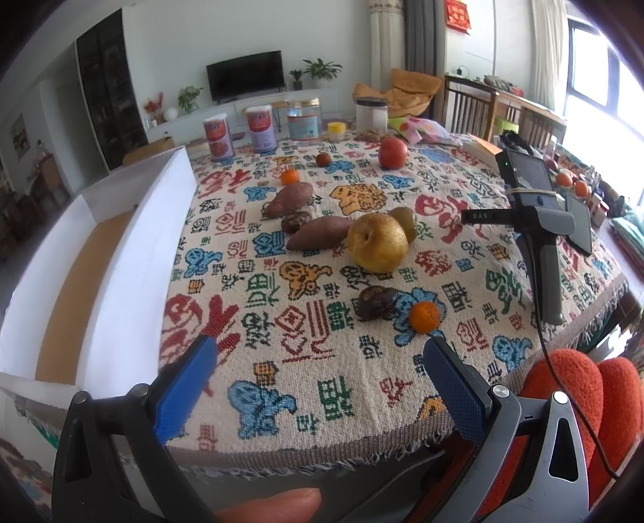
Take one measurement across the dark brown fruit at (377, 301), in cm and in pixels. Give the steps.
Actual size ≈ 3.3 cm
Edge pixels: (377, 285), (377, 319)
Apparent size = 319 − 285 = 34 px
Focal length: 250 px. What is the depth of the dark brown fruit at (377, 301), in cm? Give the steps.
Depth = focal length × actual size / apparent size = 250 × 3.3 / 34 = 24.3 cm
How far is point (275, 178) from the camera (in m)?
0.467
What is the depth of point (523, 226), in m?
0.207
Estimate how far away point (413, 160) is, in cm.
49.9
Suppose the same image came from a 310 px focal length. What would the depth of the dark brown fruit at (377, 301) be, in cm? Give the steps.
Depth = focal length × actual size / apparent size = 310 × 3.3 / 34 = 30.1 cm
